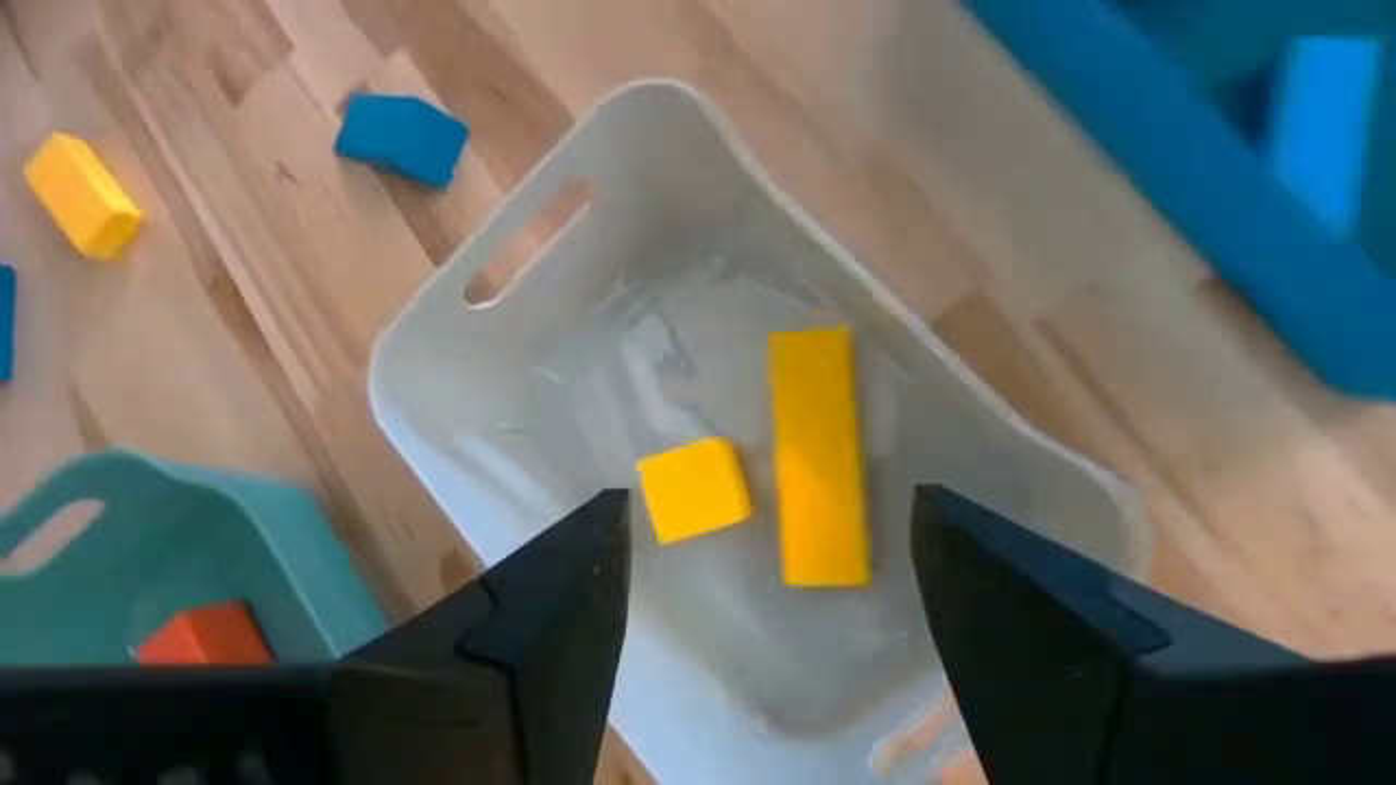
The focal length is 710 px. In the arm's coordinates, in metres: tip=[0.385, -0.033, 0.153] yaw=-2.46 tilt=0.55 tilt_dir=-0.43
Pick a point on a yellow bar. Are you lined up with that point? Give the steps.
Yellow bar: pixel (814, 456)
Spot straight below the gripper: (848, 501)
Gap right in the image ≈ -0.011 m
Gap up in the image ≈ 0.015 m
Image right, in the arm's axes = (cos(yaw), sin(yaw)) = (cos(-2.46), sin(-2.46)) = (-0.777, -0.630)
Image up, in the arm's axes = (-sin(yaw), cos(yaw)) = (0.630, -0.777)
Move = gap right × image right + gap up × image up = -0.011 × (-0.777, -0.630) + 0.015 × (0.630, -0.777) = (0.018, -0.005) m
Goal = tip + move = (0.385, -0.033) + (0.018, -0.005) = (0.403, -0.038) m
Length of the move = √(0.018² + (-0.005)²) = 0.019 m
Lined up (within 0.02 m)? 0.019 < 0.02, so yes
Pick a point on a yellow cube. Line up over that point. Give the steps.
Yellow cube: pixel (696, 489)
Spot straight below the gripper: (848, 501)
Gap right in the image ≈ -0.052 m
Gap up in the image ≈ 0.004 m
Image right, in the arm's axes = (cos(yaw), sin(yaw)) = (cos(-2.46), sin(-2.46)) = (-0.777, -0.630)
Image up, in the arm's axes = (-sin(yaw), cos(yaw)) = (0.630, -0.777)
Move = gap right × image right + gap up × image up = -0.052 × (-0.777, -0.630) + 0.004 × (0.630, -0.777) = (0.043, 0.030) m
Goal = tip + move = (0.385, -0.033) + (0.043, 0.030) = (0.428, -0.003) m
Length of the move = √(0.043² + 0.030²) = 0.052 m
Lined up already (within 0.02 m)? 0.052 ≥ 0.02, so no
